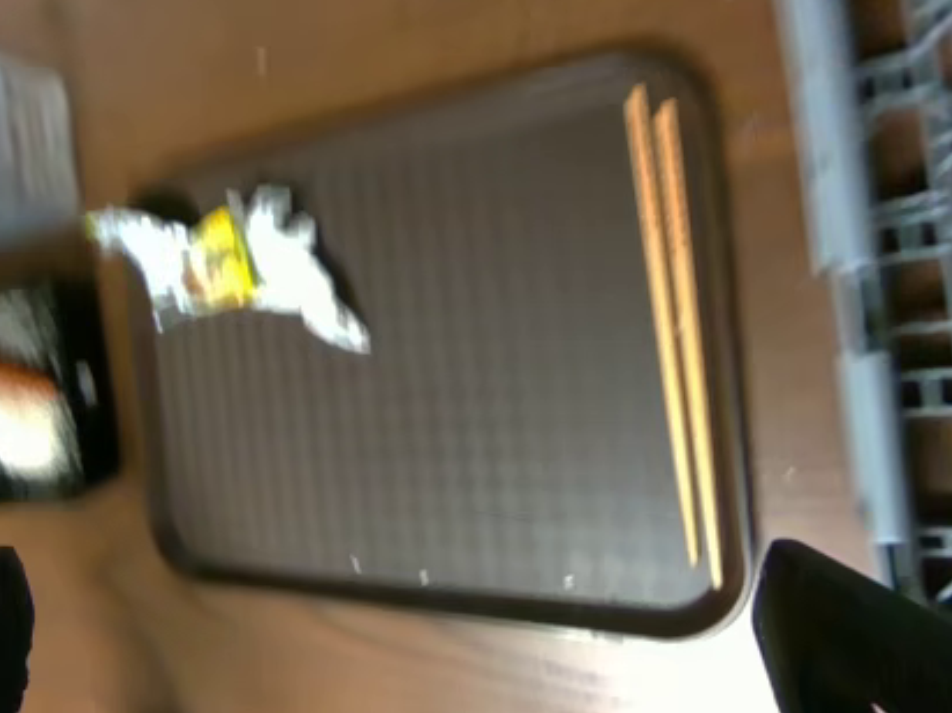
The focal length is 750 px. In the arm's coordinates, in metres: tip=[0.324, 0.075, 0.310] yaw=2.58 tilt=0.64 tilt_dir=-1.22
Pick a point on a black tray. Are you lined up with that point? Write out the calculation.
Black tray: pixel (436, 475)
Going straight down, the gripper lands at: (706, 378)
Error right in the image ≈ -0.148 m
Error up in the image ≈ -0.068 m
Image right, in the arm's axes = (cos(yaw), sin(yaw)) = (cos(2.58), sin(2.58)) = (-0.846, 0.533)
Image up, in the arm's axes = (-sin(yaw), cos(yaw)) = (-0.533, -0.846)
Move = error right × image right + error up × image up = -0.148 × (-0.846, 0.533) + (-0.068) × (-0.533, -0.846) = (0.161, -0.021) m
Target = tip + move = (0.324, 0.075) + (0.161, -0.021) = (0.485, 0.054) m
Distance to move = √(0.161² + (-0.021)²) = 0.162 m
Lined up (within 0.02 m)? 0.162 ≥ 0.02, so no
